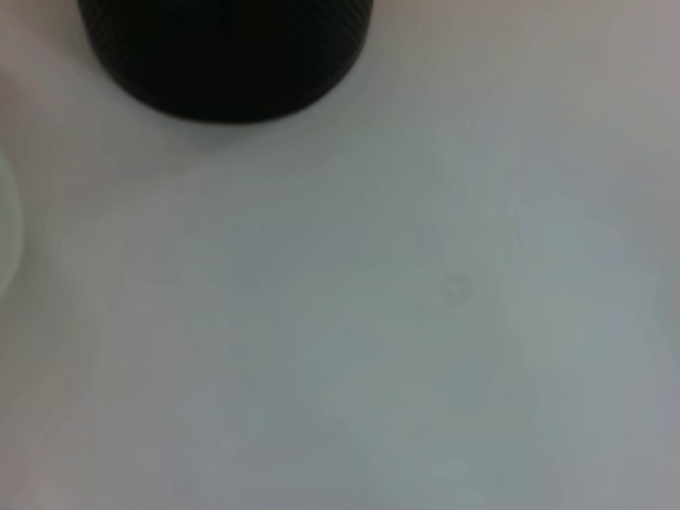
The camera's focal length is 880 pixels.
Find the distance between the surface at <265, 326> and the surface at <637, 256>. In cm, please. Return JSON.
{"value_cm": 9.8}
please estimate depth for the surface at <183, 2>
In cm, please. Return JSON.
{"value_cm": 20.1}
Work out which of the surface at <265, 326> and the surface at <616, 6> is closer to the camera. Return JSON.
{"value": "surface at <265, 326>"}
I want to know how far the surface at <637, 179> is from the camera. In cm, please. Return JSON.
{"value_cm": 24.1}
What depth does the camera see the surface at <619, 234> at? In cm, please. Return JSON.
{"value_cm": 23.3}
depth from camera for the surface at <637, 256>
In cm, please. Return JSON.
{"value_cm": 23.1}
